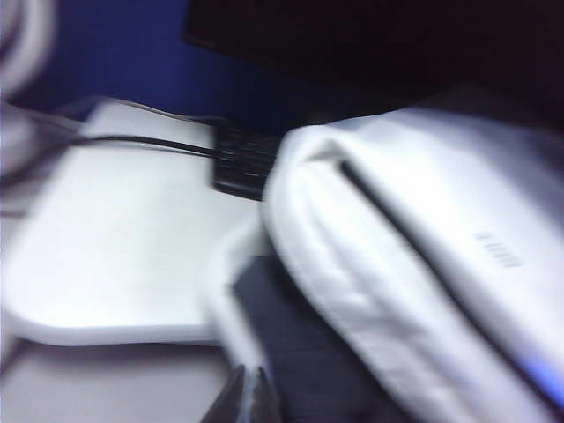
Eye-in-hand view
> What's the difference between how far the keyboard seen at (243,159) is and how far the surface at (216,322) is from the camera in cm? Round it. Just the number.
25
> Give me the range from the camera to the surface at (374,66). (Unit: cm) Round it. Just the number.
55
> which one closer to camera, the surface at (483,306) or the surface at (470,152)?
surface at (483,306)
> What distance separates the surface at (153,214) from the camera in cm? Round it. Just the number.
39
